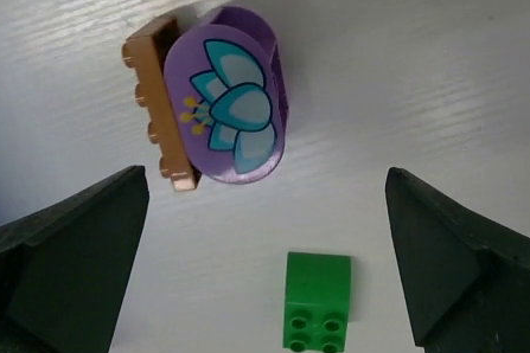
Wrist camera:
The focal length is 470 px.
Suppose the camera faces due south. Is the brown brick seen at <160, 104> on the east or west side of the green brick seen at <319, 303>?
East
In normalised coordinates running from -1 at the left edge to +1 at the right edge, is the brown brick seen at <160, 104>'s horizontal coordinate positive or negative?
Negative
